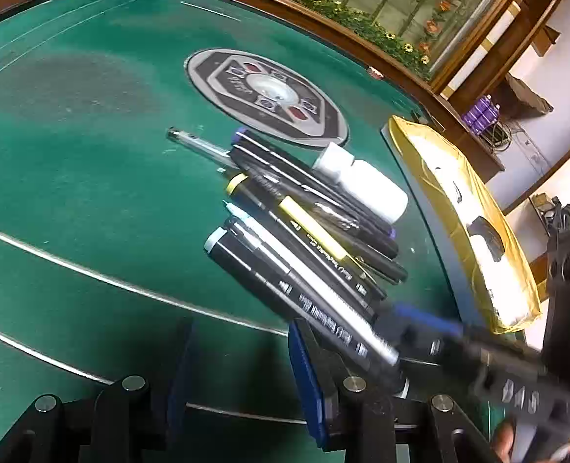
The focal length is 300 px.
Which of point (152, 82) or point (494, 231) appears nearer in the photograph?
point (152, 82)

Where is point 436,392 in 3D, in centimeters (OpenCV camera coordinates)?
(11.9, 11.6, 18.2)

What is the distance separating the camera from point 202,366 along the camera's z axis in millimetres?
121

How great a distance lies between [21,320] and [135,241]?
7.1 centimetres

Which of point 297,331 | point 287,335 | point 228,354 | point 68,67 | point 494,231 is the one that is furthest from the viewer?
point 494,231

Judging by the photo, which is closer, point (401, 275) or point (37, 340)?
point (37, 340)

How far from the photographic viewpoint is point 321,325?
0.492 feet

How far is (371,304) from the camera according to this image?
0.174 meters

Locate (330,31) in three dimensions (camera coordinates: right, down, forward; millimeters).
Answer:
(227, -869, 1093)

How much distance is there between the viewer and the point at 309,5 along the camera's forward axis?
104.5 centimetres

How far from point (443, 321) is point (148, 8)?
530 millimetres

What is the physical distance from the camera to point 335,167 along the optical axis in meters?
0.227

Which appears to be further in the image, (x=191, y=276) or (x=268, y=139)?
(x=268, y=139)

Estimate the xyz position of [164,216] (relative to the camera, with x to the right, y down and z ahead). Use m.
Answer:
(-0.065, -0.009, 0.155)

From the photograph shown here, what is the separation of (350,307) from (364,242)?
0.208 feet

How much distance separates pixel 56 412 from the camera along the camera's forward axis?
50mm

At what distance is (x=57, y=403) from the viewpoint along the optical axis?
0.053 meters

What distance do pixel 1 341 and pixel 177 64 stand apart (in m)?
0.284

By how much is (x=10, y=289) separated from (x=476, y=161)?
179.9cm

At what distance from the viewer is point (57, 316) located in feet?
0.322

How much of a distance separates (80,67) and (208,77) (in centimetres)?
12.7

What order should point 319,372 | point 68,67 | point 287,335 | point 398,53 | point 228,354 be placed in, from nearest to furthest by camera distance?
point 319,372 < point 228,354 < point 287,335 < point 68,67 < point 398,53

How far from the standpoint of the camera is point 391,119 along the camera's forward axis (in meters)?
0.374
